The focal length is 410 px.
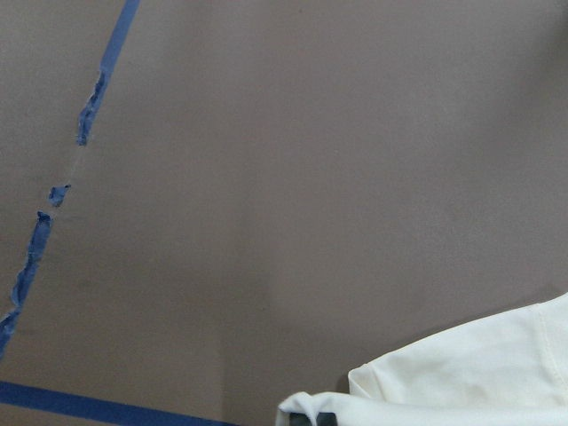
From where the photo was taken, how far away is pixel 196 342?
223mm

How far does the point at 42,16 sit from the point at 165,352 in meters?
0.244

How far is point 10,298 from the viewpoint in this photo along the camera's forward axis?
0.223 m

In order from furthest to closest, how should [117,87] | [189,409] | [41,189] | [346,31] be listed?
[346,31] > [117,87] > [41,189] > [189,409]

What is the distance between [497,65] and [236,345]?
27.1 centimetres

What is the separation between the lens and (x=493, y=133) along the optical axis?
284mm

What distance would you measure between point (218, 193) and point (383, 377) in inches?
5.56

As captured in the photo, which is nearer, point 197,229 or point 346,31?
point 197,229

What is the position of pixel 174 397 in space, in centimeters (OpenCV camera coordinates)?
(-5.7, 9.4, 21.4)

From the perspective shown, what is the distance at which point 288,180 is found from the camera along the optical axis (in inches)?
10.22

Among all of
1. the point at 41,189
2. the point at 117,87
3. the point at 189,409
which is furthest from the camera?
the point at 117,87

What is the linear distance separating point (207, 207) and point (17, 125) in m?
0.130

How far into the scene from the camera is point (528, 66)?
1.009 feet

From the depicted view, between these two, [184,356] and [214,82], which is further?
[214,82]

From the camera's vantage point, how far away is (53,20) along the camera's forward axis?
284mm

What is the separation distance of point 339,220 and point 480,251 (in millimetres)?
89

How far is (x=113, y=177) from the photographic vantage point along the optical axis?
250 mm

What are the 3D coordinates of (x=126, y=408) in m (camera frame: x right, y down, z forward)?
(-0.080, 0.099, 0.210)

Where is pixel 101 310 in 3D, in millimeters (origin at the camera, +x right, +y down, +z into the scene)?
(-99, 52, 224)

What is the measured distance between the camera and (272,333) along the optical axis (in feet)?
0.749

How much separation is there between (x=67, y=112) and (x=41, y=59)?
1.82 inches

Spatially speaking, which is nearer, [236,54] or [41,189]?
[41,189]

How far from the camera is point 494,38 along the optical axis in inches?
12.35
